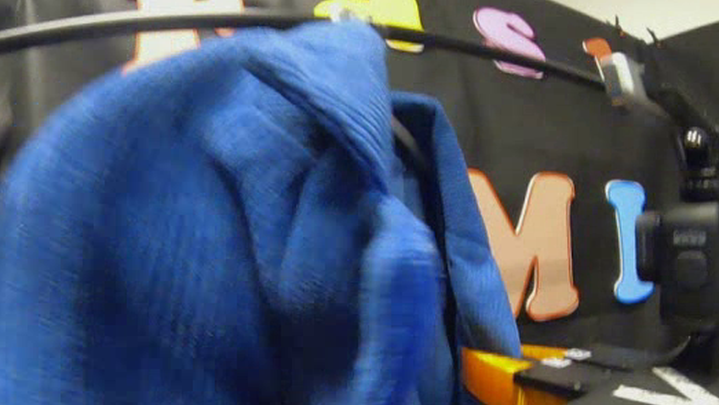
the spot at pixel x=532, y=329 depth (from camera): 26.9 inches
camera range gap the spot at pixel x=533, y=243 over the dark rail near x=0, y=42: 20.9 inches
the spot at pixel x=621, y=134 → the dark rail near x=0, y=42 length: 41.0 inches
